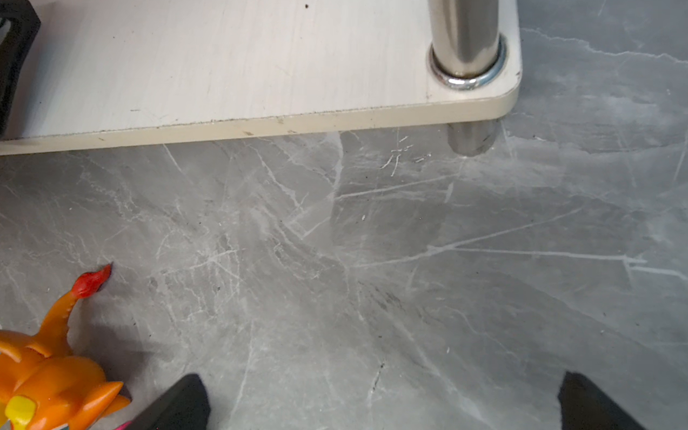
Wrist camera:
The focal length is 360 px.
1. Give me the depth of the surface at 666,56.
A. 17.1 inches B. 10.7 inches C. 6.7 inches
C
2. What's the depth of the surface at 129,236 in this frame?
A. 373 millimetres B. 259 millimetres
B
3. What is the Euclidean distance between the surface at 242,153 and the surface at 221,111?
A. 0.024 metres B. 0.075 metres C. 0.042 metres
B
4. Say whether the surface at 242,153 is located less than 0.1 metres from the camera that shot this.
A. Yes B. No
B
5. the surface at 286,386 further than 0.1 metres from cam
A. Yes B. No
A
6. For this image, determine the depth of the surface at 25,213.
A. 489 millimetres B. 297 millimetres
B
